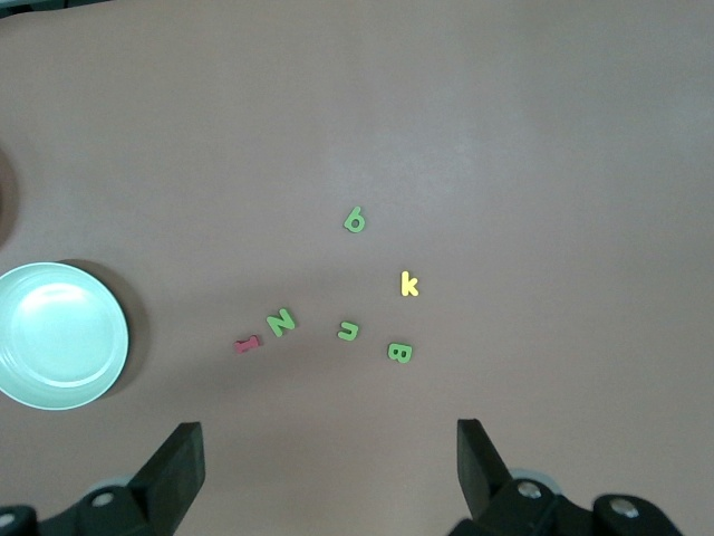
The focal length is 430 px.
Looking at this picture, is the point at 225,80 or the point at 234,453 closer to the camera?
the point at 225,80

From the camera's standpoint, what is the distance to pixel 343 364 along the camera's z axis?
0.60 m

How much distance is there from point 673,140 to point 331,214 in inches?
18.61

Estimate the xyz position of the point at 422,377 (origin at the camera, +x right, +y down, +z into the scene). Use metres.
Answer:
(0.088, 0.152, 0.606)

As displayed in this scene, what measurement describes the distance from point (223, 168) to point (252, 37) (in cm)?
17.1

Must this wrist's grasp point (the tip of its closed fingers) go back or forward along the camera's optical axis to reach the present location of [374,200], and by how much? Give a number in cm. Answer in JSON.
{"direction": "forward", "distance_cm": 41.4}

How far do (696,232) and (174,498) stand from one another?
0.71 metres

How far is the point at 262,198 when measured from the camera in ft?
1.88

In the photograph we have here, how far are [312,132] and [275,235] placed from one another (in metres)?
0.14

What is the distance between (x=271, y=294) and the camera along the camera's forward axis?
58.8 centimetres

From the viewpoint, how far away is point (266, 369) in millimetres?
599

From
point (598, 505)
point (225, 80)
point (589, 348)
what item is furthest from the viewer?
point (589, 348)

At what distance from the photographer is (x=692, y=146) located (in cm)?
58.0

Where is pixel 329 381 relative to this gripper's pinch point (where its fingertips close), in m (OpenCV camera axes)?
(-0.031, 0.096, 0.440)

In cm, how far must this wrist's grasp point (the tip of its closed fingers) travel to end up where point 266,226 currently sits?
44.6

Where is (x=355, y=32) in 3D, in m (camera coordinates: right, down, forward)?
(-0.005, -0.306, 0.554)

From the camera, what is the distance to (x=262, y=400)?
1.982ft

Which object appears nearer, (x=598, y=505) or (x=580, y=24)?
(x=598, y=505)

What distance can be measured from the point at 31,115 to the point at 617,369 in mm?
867

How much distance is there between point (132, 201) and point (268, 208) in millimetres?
181

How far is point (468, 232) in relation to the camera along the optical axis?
23.06 inches

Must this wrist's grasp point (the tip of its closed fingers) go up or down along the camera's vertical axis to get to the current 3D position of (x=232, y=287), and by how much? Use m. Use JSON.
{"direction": "up", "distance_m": 0.036}

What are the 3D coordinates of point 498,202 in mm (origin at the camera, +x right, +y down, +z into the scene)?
(187, -91, 582)

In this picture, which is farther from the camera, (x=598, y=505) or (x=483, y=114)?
(x=483, y=114)

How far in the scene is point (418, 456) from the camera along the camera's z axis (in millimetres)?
618

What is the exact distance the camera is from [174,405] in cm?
60.2

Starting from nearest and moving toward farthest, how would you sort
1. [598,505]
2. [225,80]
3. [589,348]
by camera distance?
[598,505] → [225,80] → [589,348]
